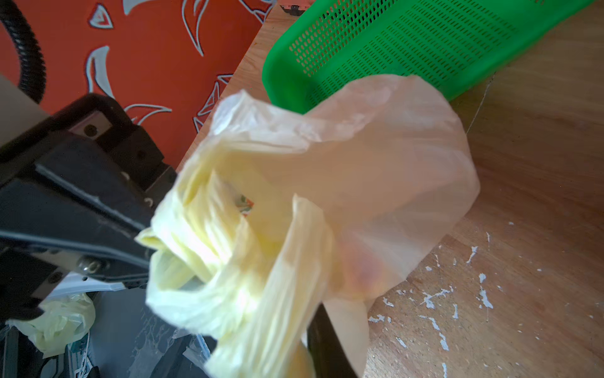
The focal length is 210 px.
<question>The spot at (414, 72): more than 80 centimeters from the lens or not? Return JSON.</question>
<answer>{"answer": false}</answer>
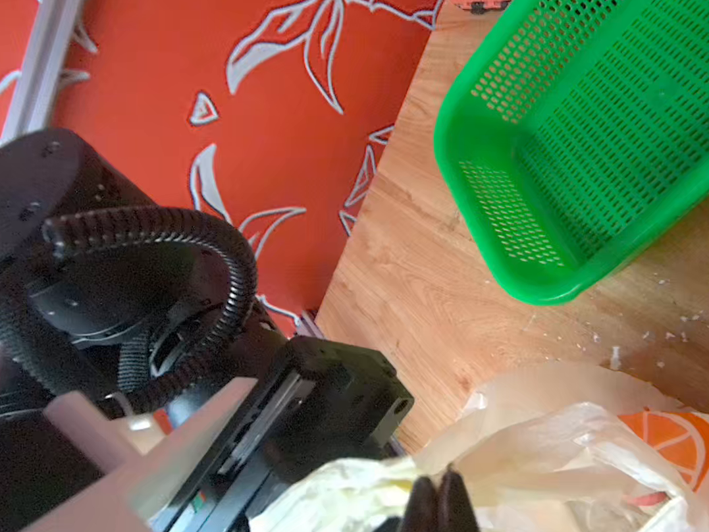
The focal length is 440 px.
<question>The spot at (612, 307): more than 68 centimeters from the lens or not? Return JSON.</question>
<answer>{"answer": false}</answer>
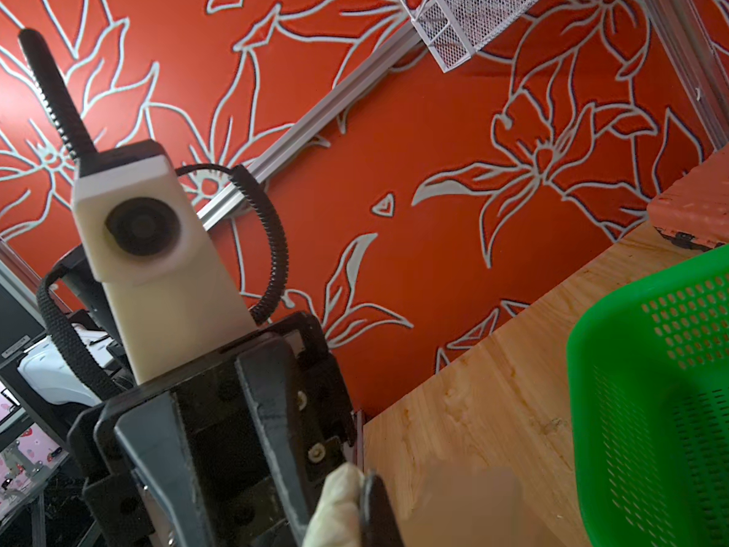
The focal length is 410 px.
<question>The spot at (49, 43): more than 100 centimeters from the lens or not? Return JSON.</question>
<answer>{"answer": false}</answer>
